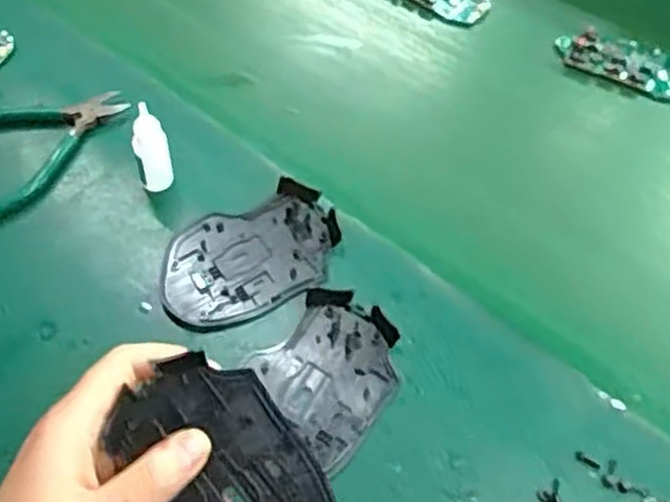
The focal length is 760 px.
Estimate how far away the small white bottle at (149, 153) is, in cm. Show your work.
Endpoints: (137, 104), (164, 192)
Actual size: about 5.9 cm
Size in pixels = sqrt((164 - 137)^2 + (192 - 104)^2) = 92 px
Depth = focal length * actual size / size in pixels = 760 * 5.9 / 92 = 48.7 cm
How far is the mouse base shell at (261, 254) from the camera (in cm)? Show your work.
Endpoints: (160, 302), (336, 213)
Actual size: about 12.2 cm
Size in pixels = sqrt((336 - 160)^2 + (302 - 213)^2) = 197 px
Depth = focal length * actual size / size in pixels = 760 * 12.2 / 197 = 47.1 cm
